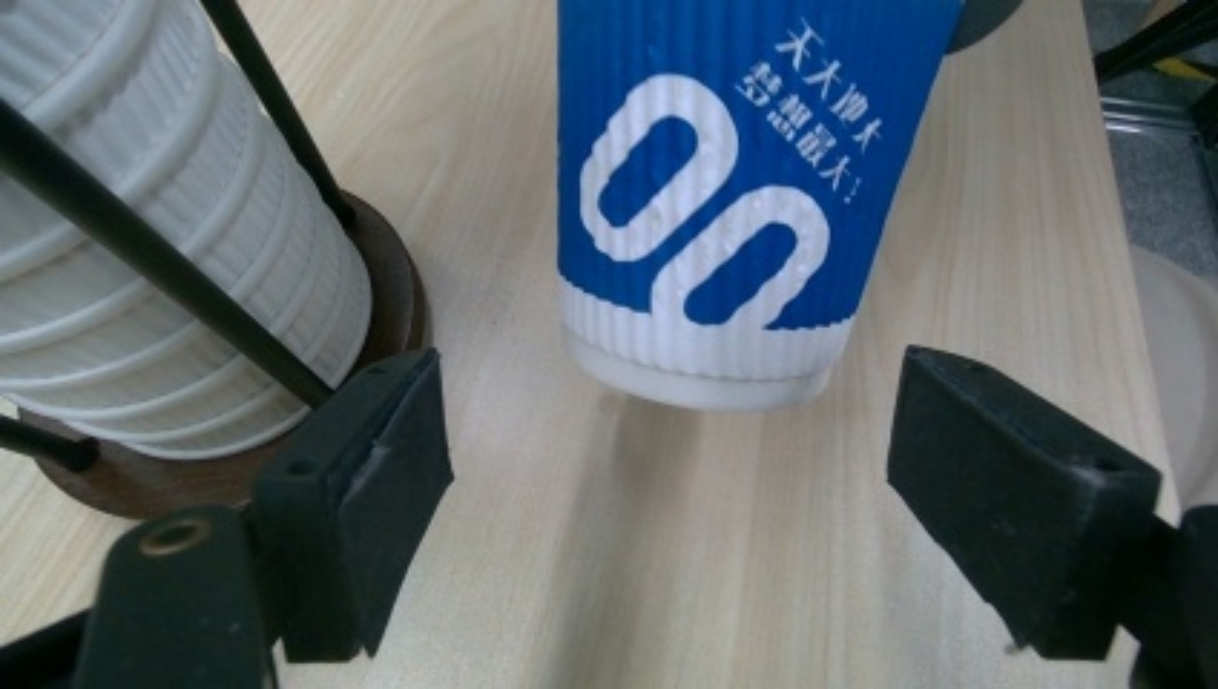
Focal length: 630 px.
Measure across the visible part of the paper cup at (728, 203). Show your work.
Real span ≈ 5.4 cm
Edge pixels: (561, 201), (889, 205)
Span in the image = √((889 − 561)² + (205 − 201)²) = 328 px
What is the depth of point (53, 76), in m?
0.08
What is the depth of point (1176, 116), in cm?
108.5
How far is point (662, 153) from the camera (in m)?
0.09
